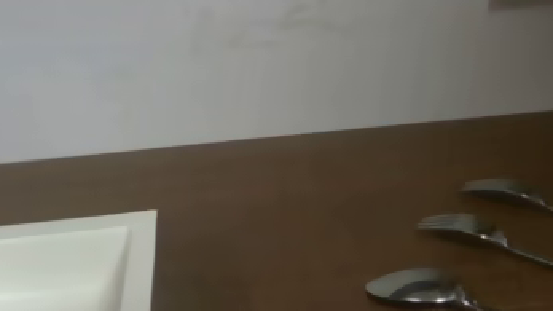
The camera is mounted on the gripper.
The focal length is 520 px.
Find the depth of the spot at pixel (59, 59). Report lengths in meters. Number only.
0.564
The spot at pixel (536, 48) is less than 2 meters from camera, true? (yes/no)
Yes
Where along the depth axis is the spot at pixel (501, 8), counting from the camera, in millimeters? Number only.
628
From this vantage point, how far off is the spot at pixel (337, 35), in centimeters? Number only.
60.7
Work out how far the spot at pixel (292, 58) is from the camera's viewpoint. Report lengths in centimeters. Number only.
60.9
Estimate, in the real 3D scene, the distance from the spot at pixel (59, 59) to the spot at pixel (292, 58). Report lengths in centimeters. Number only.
26.4
